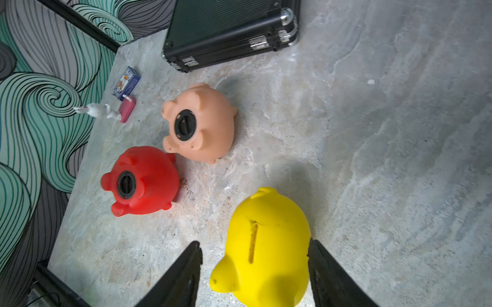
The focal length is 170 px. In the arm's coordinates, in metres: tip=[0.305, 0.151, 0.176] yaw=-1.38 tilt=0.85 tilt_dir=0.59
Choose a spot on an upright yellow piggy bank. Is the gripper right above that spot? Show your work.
Upright yellow piggy bank: at (269, 212)
Going straight down, the gripper lands at: (286, 232)
Offset right in the image ≈ -0.016 m
Offset up in the image ≈ 0.017 m
Image right, in the arm's axes = (cos(yaw), sin(yaw)) = (cos(-1.38), sin(-1.38)) = (0.190, -0.982)
Image up, in the arm's axes = (-sin(yaw), cos(yaw)) = (0.982, 0.190)
Move = offset right × image right + offset up × image up = -0.016 × (0.190, -0.982) + 0.017 × (0.982, 0.190) = (0.014, 0.019) m
New position = tip + move = (0.305, 0.151) + (0.014, 0.019) = (0.319, 0.170) m
Length of the move = √(0.014² + 0.019²) = 0.024 m
Lined up (within 0.02 m)? 0.024 ≥ 0.02, so no
